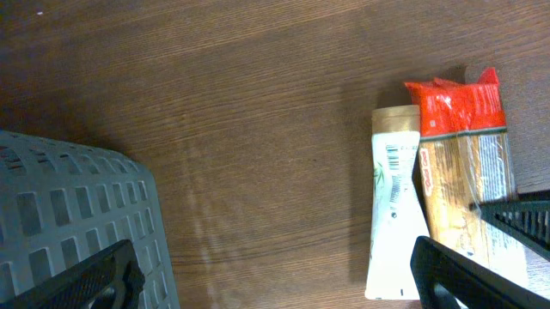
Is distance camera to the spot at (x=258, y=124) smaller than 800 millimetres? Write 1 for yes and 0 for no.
1
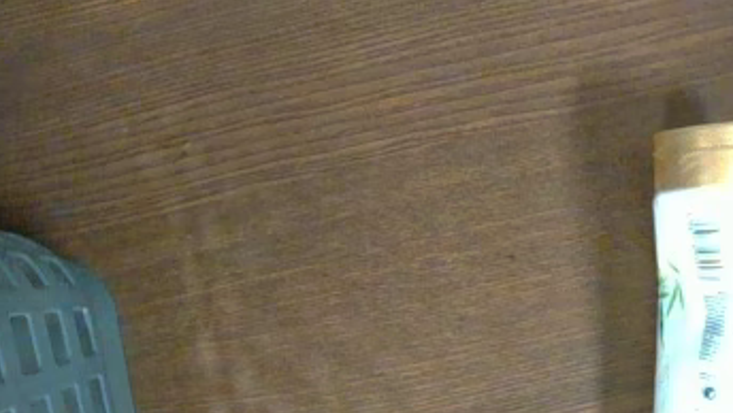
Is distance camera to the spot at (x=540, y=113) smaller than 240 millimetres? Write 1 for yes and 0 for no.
0
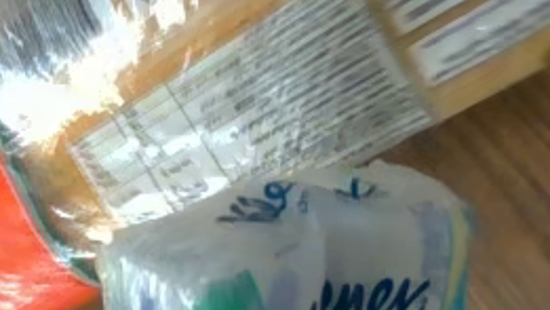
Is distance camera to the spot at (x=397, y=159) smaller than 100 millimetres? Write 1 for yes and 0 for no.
0
